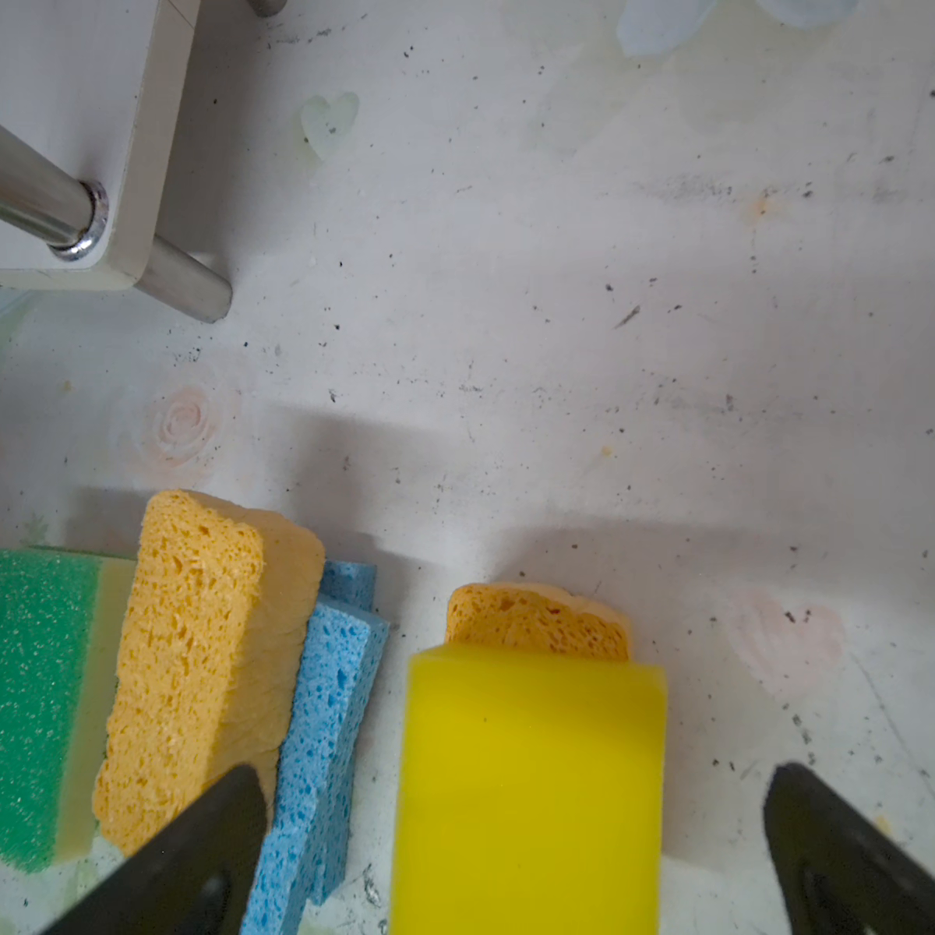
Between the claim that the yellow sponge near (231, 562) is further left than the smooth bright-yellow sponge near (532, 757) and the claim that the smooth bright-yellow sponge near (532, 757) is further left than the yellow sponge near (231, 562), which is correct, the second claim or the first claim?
The first claim
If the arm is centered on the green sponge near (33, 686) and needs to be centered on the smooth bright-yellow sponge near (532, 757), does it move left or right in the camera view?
Right
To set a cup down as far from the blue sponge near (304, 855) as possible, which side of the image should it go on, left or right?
Right
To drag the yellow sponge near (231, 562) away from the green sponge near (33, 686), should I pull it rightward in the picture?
Yes
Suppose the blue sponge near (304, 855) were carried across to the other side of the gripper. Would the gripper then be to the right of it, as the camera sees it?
No
